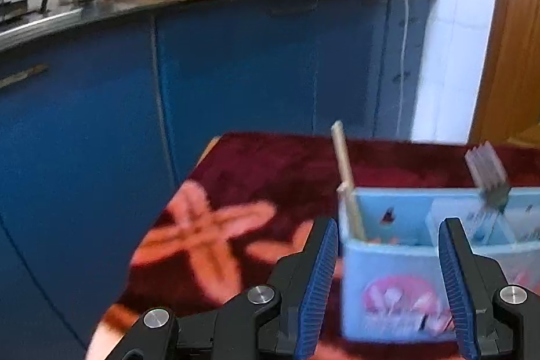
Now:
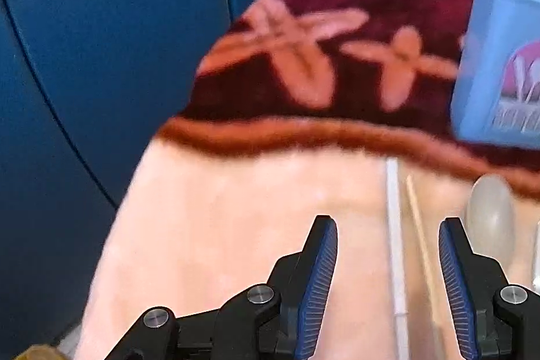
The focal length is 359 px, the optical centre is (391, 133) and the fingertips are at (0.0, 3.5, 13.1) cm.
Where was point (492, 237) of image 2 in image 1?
out of view
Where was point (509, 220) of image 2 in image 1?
out of view
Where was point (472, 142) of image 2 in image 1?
[353, 339]
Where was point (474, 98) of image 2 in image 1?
[347, 310]
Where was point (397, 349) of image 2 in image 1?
out of view
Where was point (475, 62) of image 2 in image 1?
[343, 286]
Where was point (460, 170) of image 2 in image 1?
out of view
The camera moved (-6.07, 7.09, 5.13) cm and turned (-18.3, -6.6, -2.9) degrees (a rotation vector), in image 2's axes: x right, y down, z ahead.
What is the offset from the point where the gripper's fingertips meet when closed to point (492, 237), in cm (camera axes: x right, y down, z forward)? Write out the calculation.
In image 1: out of view, so can't triangulate
Depth ≈ 17.4 cm
Right of the camera ≈ 5.2 cm
Down from the camera ≈ 5.4 cm
Offset = (right, down, depth) - fingertips = (5.2, 5.4, 17.4) - (0.0, 3.5, 13.1) = (5.2, 1.9, 4.3) cm
Is that point where the fingertips would close? no
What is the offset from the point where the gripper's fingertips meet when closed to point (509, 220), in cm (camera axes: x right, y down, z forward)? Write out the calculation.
In image 1: out of view, so can't triangulate
Depth ≈ 18.0 cm
Right of the camera ≈ 6.3 cm
Down from the camera ≈ 4.6 cm
Offset = (right, down, depth) - fingertips = (6.3, 4.6, 18.0) - (0.0, 3.5, 13.1) = (6.3, 1.1, 4.9) cm
Is that point where the fingertips would close? no
